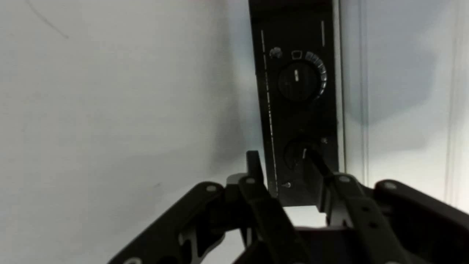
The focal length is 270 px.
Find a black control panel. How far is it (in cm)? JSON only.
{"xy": [299, 113], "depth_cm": 17.7}
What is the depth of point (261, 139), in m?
0.186
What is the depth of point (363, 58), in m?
0.171
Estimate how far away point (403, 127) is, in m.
0.175
